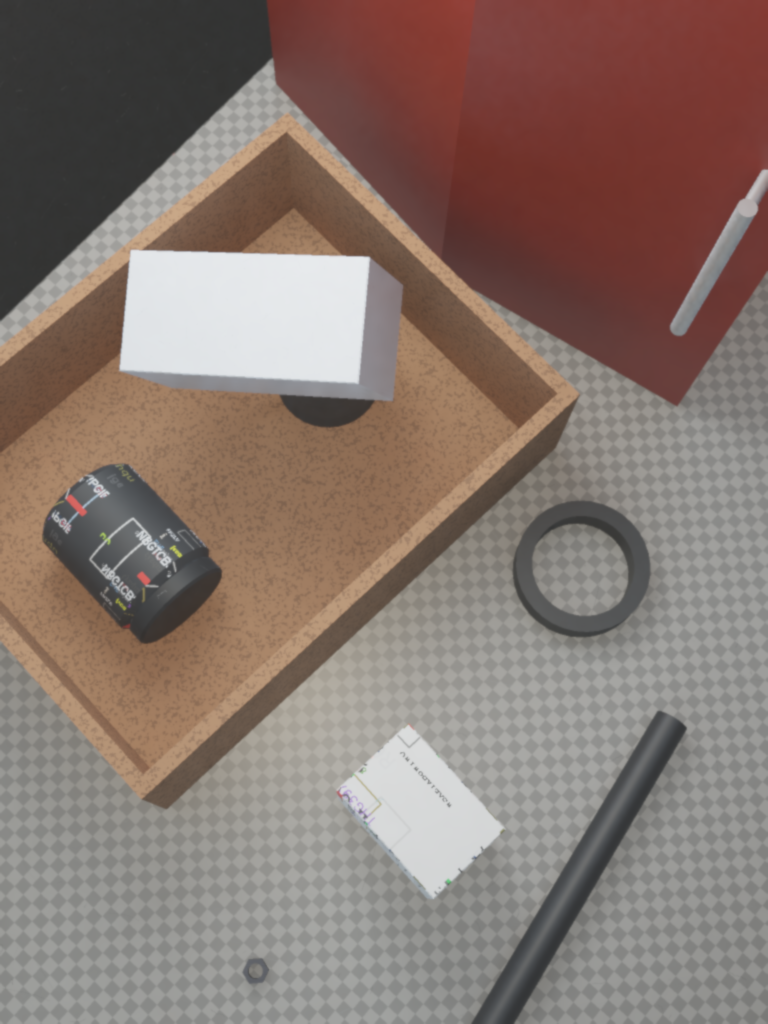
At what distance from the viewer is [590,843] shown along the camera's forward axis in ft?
3.156

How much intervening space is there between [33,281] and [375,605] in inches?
31.93

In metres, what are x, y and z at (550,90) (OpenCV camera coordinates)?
(0.097, -0.246, 0.798)

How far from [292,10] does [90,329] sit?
0.913 ft

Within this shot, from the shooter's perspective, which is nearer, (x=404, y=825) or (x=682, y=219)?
(x=682, y=219)

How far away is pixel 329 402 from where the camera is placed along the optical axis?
39.62 inches

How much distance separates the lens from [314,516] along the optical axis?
3.420ft

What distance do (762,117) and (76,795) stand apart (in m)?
0.647

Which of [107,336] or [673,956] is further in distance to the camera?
[107,336]

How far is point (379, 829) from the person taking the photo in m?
0.896

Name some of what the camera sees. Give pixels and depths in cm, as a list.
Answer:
- jar (131,552): 94.7 cm

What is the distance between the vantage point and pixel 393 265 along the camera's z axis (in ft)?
3.356

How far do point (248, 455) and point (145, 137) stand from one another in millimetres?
680

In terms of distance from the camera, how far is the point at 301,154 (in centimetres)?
100.8

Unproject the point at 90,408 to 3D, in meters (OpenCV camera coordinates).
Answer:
(-0.228, -0.080, 1.062)

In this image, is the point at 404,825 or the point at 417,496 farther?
the point at 417,496

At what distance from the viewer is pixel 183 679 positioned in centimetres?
100.8

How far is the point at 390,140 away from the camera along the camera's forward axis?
102.1cm
